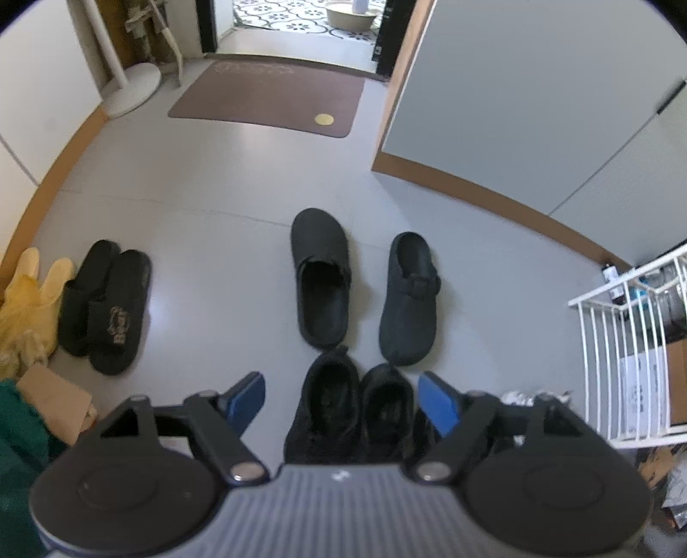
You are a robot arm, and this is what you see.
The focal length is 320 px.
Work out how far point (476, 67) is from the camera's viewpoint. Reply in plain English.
The depth is 41.8 cm.
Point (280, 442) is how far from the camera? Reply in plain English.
55.4 cm, roughly.
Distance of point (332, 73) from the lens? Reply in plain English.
Looks like 92.1 cm.
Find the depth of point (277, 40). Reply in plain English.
Close to 96.2 cm.
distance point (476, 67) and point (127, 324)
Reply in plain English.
Looks like 83.0 cm.
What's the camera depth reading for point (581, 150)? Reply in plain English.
Estimated at 49.3 cm.
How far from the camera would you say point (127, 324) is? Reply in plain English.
Roughly 53.0 cm from the viewpoint.
